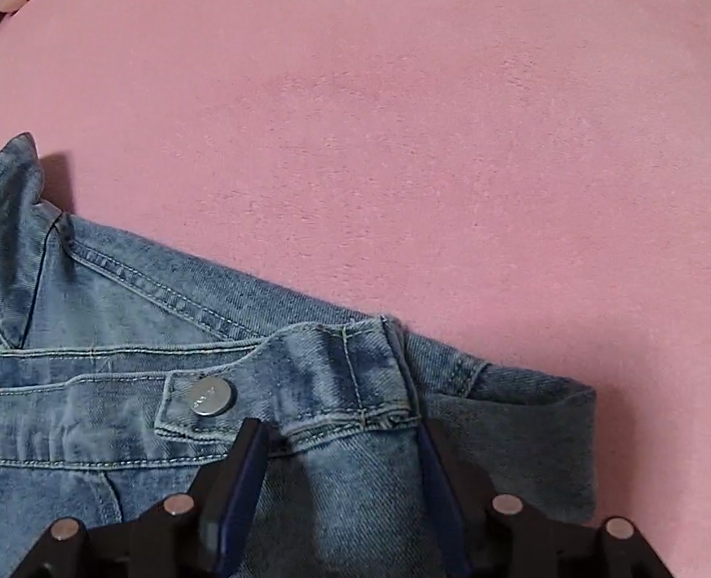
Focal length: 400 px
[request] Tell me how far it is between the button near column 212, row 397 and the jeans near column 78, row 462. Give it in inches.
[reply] 2.7
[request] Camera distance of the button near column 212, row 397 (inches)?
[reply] 4.7
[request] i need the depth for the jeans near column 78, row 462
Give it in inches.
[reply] 4.6
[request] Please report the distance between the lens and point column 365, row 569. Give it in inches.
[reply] 3.4
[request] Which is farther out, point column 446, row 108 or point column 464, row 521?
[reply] point column 446, row 108
